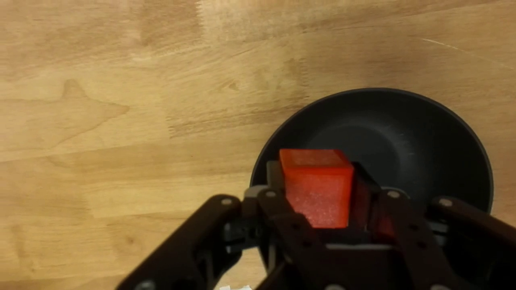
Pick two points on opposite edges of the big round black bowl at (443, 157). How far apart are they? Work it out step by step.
Real size ≈ 13.8 cm
Edges: (274, 132), (487, 155)
Size in pixels = √((487 - 274)² + (155 - 132)²) = 214 px
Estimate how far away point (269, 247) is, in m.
0.11
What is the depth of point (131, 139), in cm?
29.4
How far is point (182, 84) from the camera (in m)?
0.27
